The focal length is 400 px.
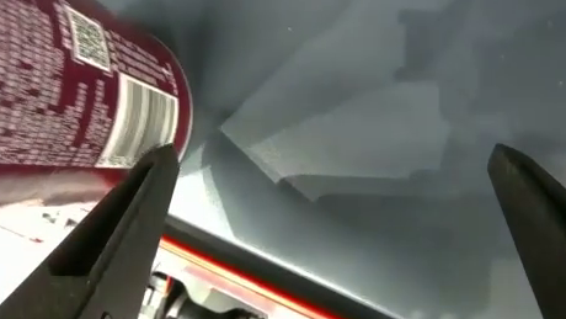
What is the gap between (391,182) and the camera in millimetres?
139

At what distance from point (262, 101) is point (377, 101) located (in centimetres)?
4.0

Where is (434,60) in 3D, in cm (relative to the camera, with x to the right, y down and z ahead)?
(5.3, -3.4, 14.0)

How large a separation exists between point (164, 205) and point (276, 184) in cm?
4.1

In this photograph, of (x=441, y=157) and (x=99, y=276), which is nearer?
(x=99, y=276)

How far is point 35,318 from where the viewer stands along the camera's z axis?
7.0cm

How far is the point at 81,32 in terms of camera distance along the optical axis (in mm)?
105

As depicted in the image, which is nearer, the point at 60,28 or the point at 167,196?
the point at 60,28

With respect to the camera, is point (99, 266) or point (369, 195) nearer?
point (99, 266)

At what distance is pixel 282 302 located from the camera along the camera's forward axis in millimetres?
144

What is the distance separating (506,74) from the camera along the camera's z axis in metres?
0.136

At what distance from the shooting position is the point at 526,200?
0.333 feet

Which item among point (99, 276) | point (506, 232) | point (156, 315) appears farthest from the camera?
point (156, 315)

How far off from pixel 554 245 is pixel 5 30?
12.6 cm

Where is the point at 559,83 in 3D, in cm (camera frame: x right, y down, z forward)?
(9.4, -2.6, 13.4)

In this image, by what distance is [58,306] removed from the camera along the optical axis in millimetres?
73

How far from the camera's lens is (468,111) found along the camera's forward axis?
0.137m

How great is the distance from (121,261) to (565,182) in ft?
0.453

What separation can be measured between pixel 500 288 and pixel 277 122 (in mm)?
95

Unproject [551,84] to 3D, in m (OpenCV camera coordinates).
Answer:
(0.091, -0.026, 0.134)

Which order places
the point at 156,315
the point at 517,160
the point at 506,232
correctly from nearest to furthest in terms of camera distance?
the point at 517,160 → the point at 506,232 → the point at 156,315

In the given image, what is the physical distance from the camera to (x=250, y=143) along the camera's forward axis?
5.74 inches

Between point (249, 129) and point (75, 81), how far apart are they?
0.060 metres
